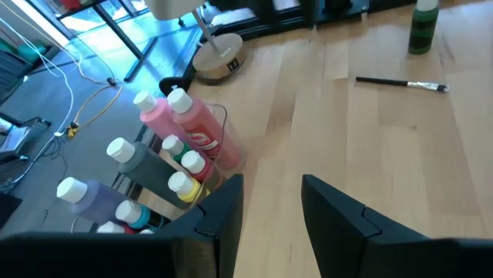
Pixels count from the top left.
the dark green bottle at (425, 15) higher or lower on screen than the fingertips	higher
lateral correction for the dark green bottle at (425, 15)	right by 257mm
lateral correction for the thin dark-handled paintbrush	right
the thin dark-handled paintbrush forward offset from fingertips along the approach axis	287mm
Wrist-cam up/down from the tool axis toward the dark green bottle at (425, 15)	up
